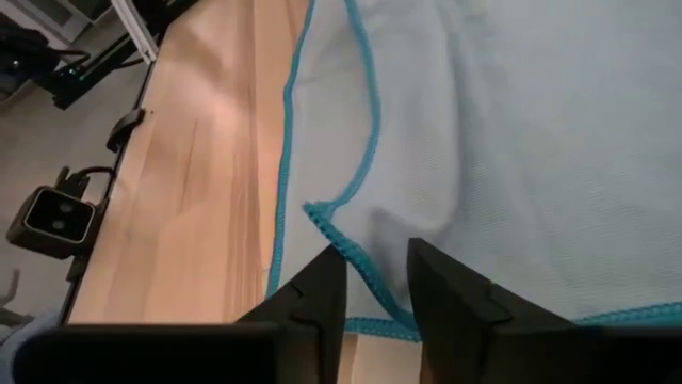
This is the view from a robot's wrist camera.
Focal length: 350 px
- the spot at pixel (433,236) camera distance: 14.3 centimetres
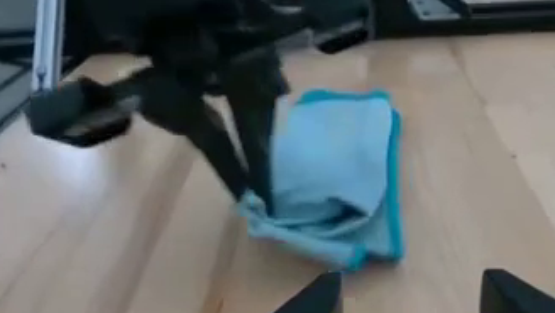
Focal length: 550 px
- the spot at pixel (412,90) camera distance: 50.8 centimetres
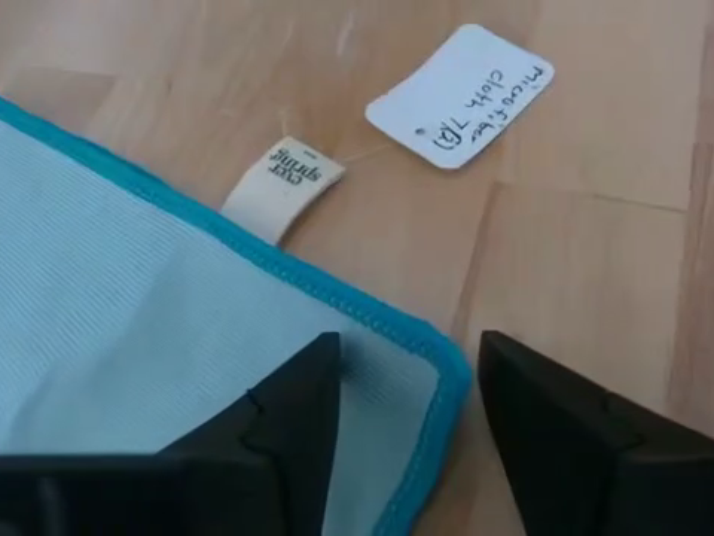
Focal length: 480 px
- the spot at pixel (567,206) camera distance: 11.4 centimetres
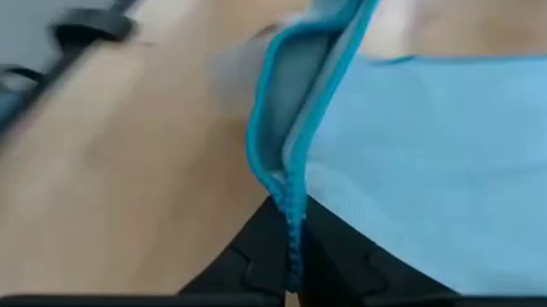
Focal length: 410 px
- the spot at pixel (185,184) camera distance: 21.5 centimetres
